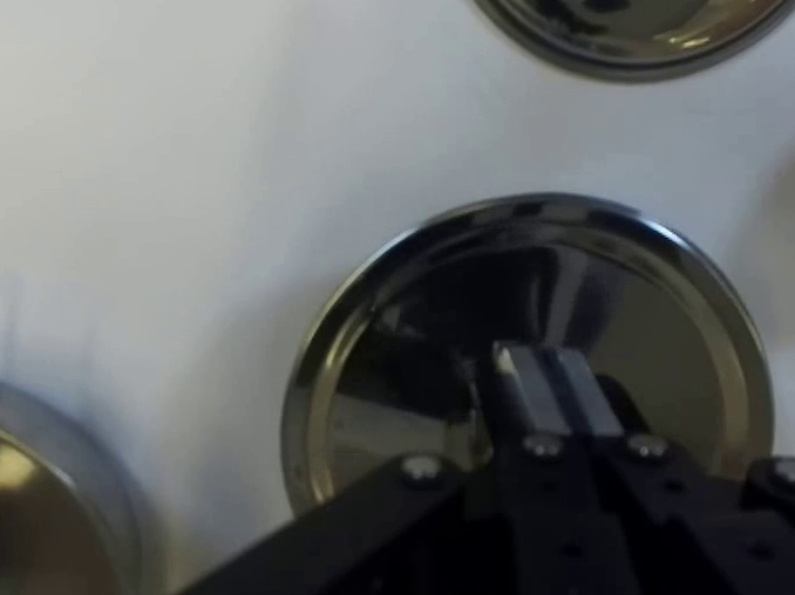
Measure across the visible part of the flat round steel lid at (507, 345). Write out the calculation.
True size ≈ 9.6 cm
Endpoints: (293, 366), (753, 322)
Size in pixels = sqrt((753 - 293)^2 + (366 - 322)^2) = 462 px
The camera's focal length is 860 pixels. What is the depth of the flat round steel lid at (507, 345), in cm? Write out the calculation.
Depth = focal length * true size / size in pixels = 860 * 9.6 / 462 = 17.9 cm
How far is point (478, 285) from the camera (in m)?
0.18
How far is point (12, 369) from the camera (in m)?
0.19
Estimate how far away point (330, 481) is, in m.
0.19
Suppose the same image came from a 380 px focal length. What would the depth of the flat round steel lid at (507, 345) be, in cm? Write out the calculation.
Depth = focal length * true size / size in pixels = 380 * 9.6 / 462 = 7.9 cm
